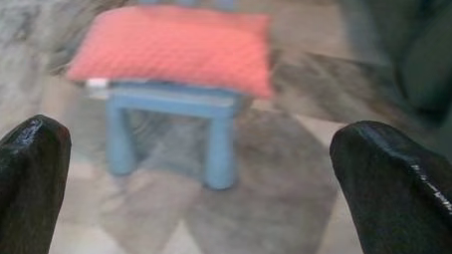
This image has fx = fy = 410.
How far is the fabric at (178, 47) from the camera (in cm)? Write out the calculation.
Actual size: about 40.4 cm
Endpoints: (86, 39), (268, 56)
Apparent size = sqrt((268 - 86)^2 + (56 - 39)^2) = 183 px
Distance from the camera = focal length * actual size / apparent size = 410 * 40.4 / 183 = 90.5 cm
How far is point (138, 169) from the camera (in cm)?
108.2
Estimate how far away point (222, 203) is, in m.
1.006
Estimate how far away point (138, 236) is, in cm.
95.3
